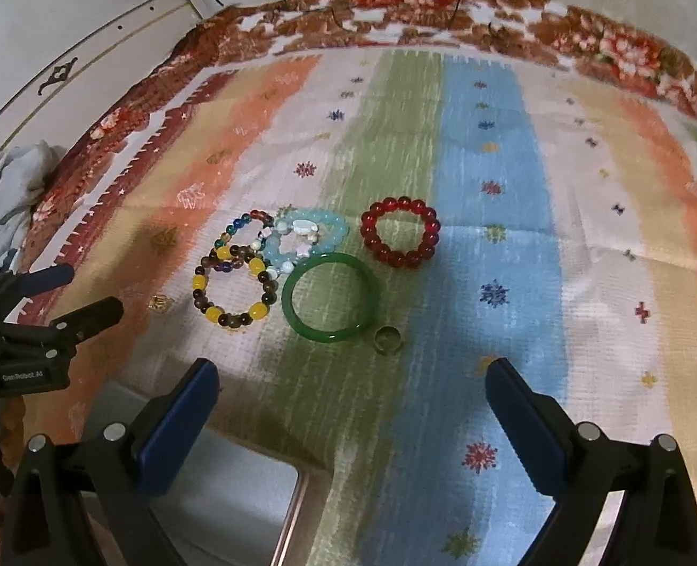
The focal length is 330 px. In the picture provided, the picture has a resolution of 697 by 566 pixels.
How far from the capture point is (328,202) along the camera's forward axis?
303 mm

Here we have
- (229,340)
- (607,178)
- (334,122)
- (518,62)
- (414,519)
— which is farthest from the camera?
(518,62)

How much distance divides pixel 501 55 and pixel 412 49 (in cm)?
16.9

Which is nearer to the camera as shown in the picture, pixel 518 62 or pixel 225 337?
pixel 225 337

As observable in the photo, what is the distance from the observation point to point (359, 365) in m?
0.22

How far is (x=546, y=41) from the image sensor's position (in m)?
0.48

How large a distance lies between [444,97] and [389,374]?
372mm

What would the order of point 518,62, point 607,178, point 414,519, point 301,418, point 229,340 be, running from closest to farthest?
point 414,519
point 301,418
point 229,340
point 607,178
point 518,62

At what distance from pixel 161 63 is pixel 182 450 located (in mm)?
1092

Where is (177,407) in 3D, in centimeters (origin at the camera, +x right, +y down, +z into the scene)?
(-4.9, 3.6, 7.9)

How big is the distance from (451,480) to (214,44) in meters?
1.02

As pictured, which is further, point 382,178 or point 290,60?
point 290,60

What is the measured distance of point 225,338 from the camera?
9.50 inches

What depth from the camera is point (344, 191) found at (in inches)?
12.11

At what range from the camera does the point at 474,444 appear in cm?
17.6

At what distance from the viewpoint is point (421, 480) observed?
0.17 meters

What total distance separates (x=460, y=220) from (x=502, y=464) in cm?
19.9

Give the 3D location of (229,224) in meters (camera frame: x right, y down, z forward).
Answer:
(-0.117, -0.057, 0.305)

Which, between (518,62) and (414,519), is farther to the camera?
(518,62)

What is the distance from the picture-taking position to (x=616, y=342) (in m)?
0.19

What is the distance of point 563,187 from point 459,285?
16.9cm

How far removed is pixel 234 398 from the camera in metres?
0.22

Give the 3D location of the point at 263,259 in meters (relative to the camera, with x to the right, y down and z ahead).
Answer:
(-0.073, -0.020, 0.275)
